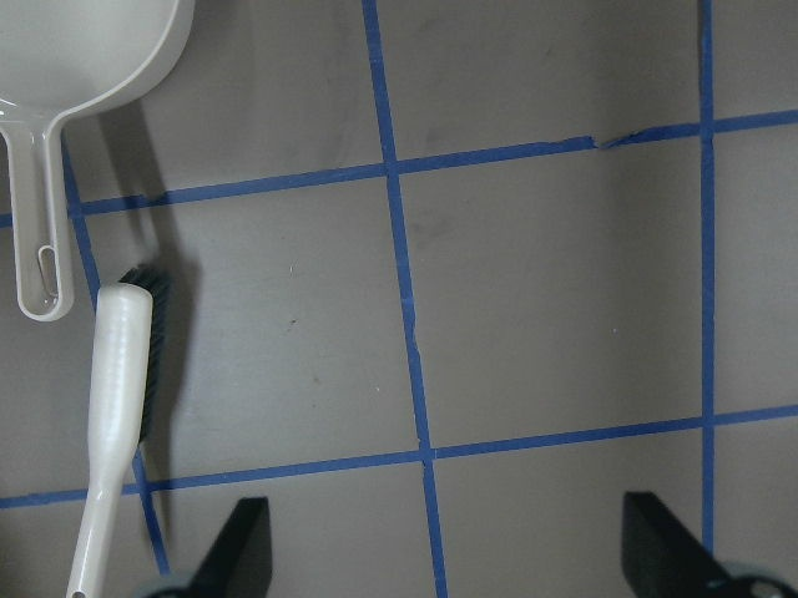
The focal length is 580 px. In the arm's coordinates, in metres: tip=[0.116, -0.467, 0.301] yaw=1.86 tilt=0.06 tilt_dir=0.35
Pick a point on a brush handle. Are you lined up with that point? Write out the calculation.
Brush handle: at (120, 355)
Spot straight below the gripper: (418, 312)
Error right in the picture: about -0.211 m
Error up in the picture: about -0.016 m
Picture right, in the arm's axes = (cos(yaw), sin(yaw)) = (cos(1.86), sin(1.86)) = (-0.285, 0.958)
Picture up, in the arm's axes = (-sin(yaw), cos(yaw)) = (-0.958, -0.285)
Move = error right * picture right + error up * picture up = -0.211 * (-0.285, 0.958) + (-0.016) * (-0.958, -0.285) = (0.075, -0.198) m
Target = tip + move = (0.116, -0.467) + (0.075, -0.198) = (0.191, -0.665) m
Distance to move = sqrt(0.075^2 + (-0.198)^2) = 0.212 m
Lined up (within 0.02 m)? 0.212 >= 0.02, so no
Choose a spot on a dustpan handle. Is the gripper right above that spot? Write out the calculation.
Dustpan handle: at (45, 293)
Spot straight below the gripper: (418, 312)
Error right in the picture: about -0.242 m
Error up in the picture: about 0.033 m
Picture right, in the arm's axes = (cos(yaw), sin(yaw)) = (cos(1.86), sin(1.86)) = (-0.285, 0.958)
Picture up, in the arm's axes = (-sin(yaw), cos(yaw)) = (-0.958, -0.285)
Move = error right * picture right + error up * picture up = -0.242 * (-0.285, 0.958) + 0.033 * (-0.958, -0.285) = (0.037, -0.241) m
Target = tip + move = (0.116, -0.467) + (0.037, -0.241) = (0.153, -0.708) m
Distance to move = sqrt(0.037^2 + (-0.241)^2) = 0.244 m
Lined up (within 0.02 m)? 0.244 >= 0.02, so no
